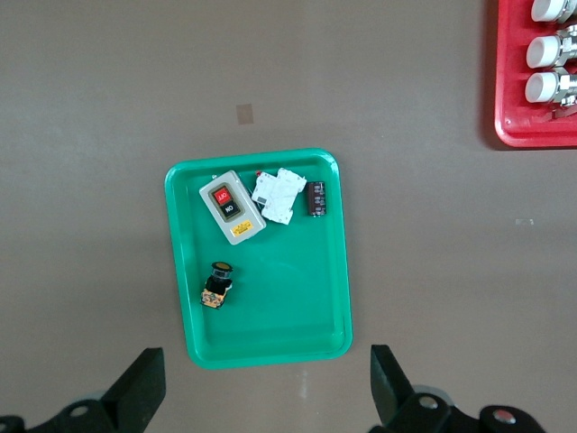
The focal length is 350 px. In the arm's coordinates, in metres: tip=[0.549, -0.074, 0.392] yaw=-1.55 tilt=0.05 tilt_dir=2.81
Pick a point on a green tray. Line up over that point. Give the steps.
Green tray: pixel (285, 311)
Where the gripper would land: (289, 226)
Offset right in the image: about -0.009 m
Offset up in the image: about -0.140 m
Image right, in the arm's axes = (cos(yaw), sin(yaw)) = (cos(-1.55), sin(-1.55)) = (0.021, -1.000)
Image up, in the arm's axes = (-sin(yaw), cos(yaw)) = (1.000, 0.021)
Move = offset right * image right + offset up * image up = -0.009 * (0.021, -1.000) + (-0.140) * (1.000, 0.021) = (-0.140, 0.006) m
Goal = tip + move = (0.549, -0.074) + (-0.140, 0.006) = (0.409, -0.068) m
Distance to move = sqrt((-0.140)^2 + 0.006^2) = 0.140 m
Already lined up (within 0.02 m)? 0.140 >= 0.02, so no
